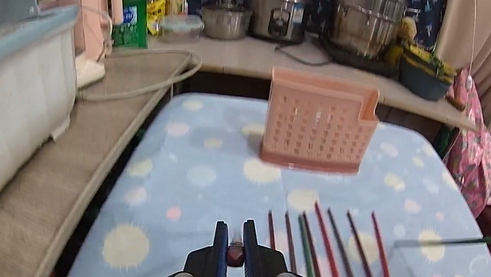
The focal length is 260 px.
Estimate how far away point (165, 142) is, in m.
0.453
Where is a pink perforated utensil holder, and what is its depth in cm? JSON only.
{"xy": [319, 130], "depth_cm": 38.9}
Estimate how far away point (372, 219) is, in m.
0.357
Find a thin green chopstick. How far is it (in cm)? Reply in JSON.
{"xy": [447, 243], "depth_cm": 32.0}
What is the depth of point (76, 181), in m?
0.282
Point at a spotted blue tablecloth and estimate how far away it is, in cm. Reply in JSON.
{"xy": [191, 182], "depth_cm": 38.8}
